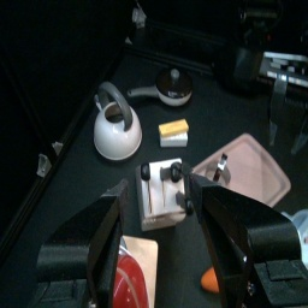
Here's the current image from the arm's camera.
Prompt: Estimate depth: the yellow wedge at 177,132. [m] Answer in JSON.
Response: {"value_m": 0.478}

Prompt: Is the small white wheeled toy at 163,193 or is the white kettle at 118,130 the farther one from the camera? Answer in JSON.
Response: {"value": "white kettle"}

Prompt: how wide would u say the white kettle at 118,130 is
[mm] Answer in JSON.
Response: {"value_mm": 103}

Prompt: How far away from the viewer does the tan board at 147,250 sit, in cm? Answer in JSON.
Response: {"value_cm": 26.4}

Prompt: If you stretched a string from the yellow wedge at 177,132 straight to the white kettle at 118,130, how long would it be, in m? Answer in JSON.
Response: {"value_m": 0.150}

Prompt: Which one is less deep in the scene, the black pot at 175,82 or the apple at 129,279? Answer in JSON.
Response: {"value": "apple"}

